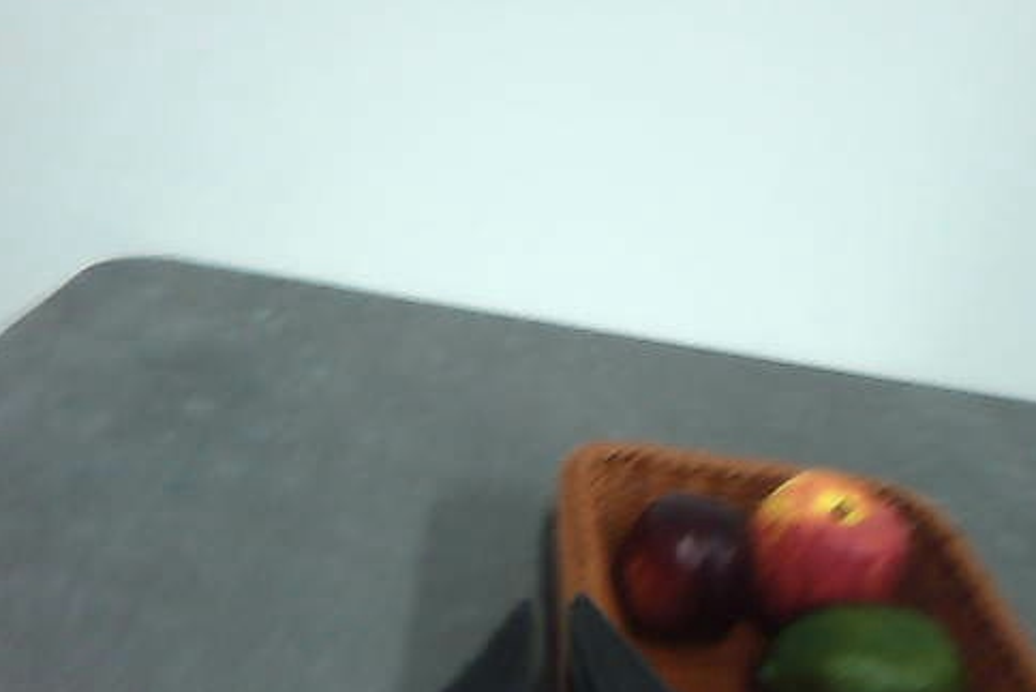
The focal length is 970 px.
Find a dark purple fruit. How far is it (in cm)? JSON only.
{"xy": [683, 553], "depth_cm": 41.9}
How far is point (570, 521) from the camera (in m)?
0.43
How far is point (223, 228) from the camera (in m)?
0.72
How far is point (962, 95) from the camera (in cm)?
70.7
